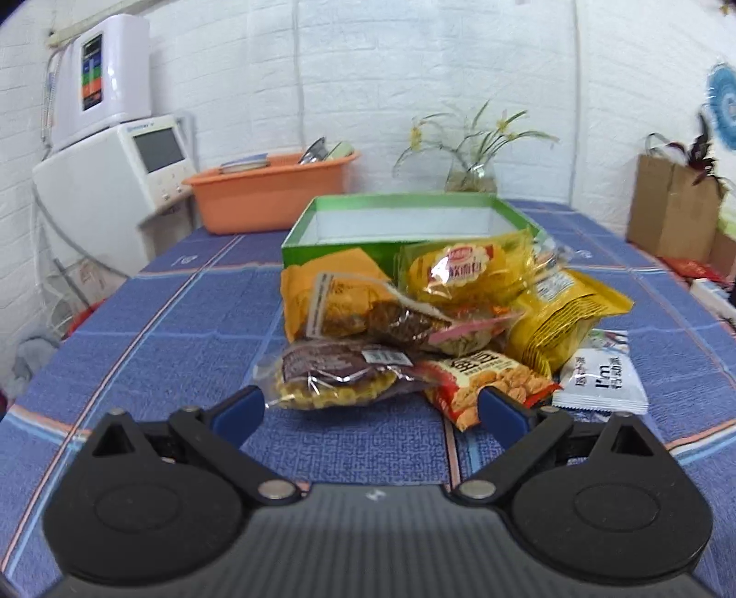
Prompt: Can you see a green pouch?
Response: Nope

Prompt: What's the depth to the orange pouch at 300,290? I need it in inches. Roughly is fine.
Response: 10 inches

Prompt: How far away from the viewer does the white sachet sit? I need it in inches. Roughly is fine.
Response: 8 inches

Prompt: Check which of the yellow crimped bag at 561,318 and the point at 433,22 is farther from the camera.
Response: The point at 433,22

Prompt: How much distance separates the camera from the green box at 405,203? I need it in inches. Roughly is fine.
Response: 20 inches

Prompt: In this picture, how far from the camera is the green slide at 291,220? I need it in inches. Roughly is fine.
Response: The camera can't see the green slide from here.

